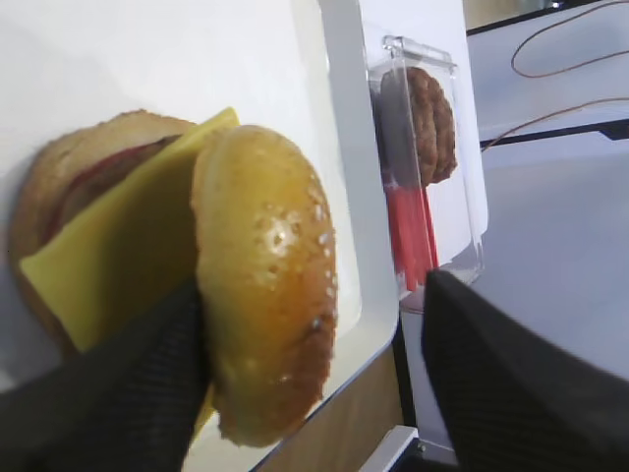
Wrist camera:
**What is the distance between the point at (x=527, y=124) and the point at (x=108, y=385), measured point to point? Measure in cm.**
106.8 cm.

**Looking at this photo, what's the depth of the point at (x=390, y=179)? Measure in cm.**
33.3 cm.

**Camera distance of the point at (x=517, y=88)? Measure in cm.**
115.3 cm.

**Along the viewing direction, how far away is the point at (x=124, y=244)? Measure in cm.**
13.1 cm.

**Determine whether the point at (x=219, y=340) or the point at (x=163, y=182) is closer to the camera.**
The point at (x=219, y=340).

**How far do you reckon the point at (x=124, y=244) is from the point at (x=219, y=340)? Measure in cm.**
4.5 cm.

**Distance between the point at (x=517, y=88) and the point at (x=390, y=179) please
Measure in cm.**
96.5 cm.

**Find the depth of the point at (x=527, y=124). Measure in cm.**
100.6 cm.

